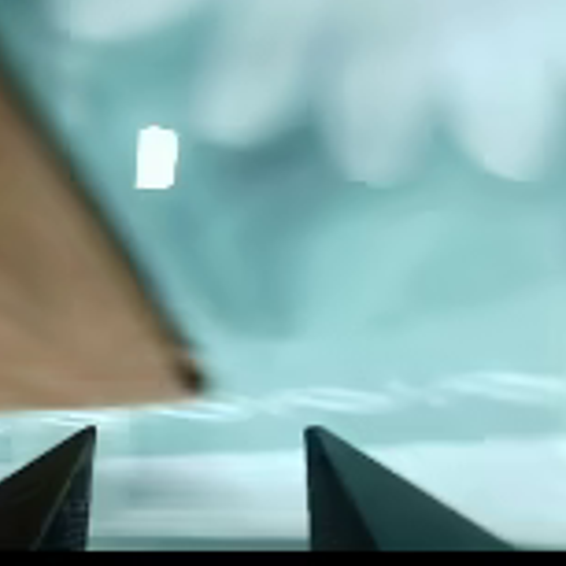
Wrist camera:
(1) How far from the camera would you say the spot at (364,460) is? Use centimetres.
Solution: ~17.6 centimetres
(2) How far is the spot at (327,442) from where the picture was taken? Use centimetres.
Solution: ~18.6 centimetres
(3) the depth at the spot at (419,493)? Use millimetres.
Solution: ~160 millimetres
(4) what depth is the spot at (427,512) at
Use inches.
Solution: ~5.8 inches
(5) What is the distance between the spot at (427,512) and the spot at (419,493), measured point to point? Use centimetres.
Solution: ~1.2 centimetres
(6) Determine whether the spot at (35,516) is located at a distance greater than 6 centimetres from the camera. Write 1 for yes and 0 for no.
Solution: 1
